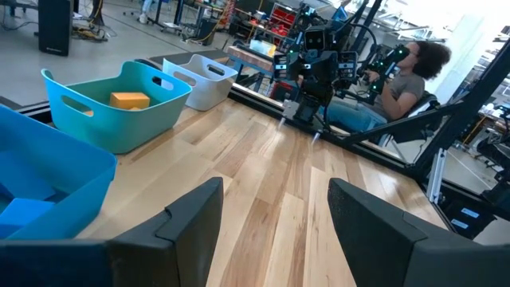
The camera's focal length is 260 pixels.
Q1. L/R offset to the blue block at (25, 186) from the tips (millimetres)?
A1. left: 243 millimetres

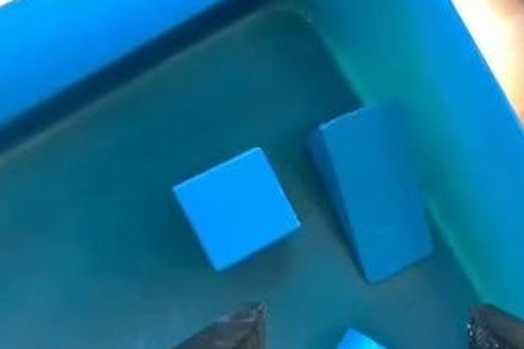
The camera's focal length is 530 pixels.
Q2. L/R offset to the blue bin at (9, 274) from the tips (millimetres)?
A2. left: 117 millimetres

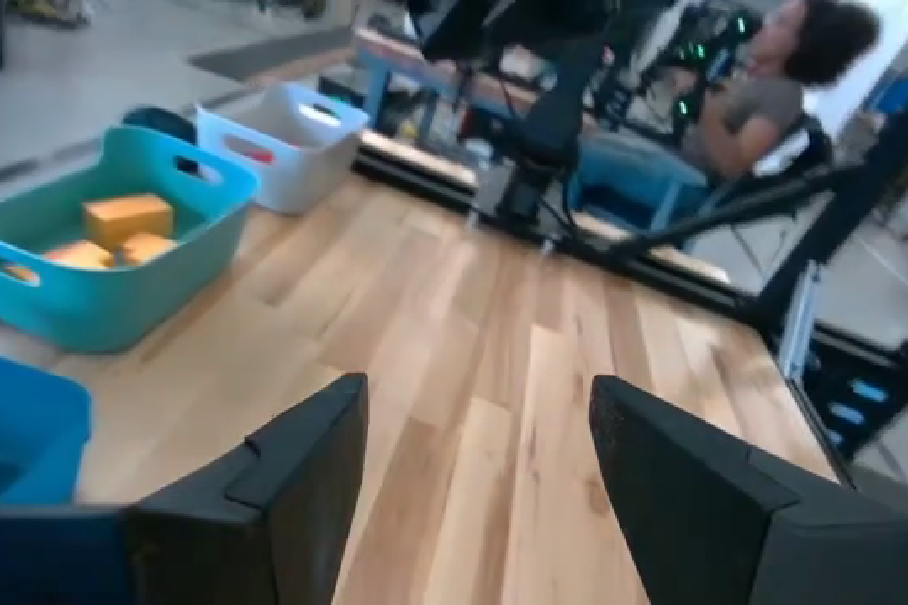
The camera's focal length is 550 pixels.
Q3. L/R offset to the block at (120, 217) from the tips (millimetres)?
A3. left: 269 millimetres

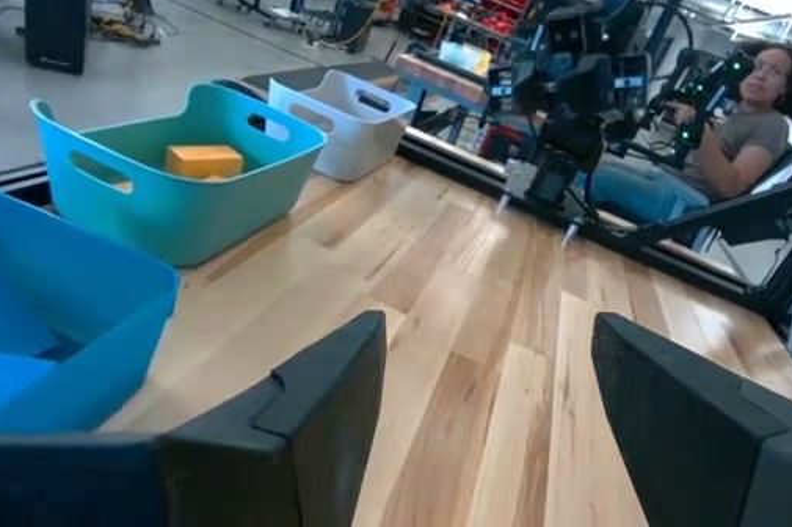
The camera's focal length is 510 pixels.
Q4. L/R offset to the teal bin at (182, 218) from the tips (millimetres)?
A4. left: 189 millimetres

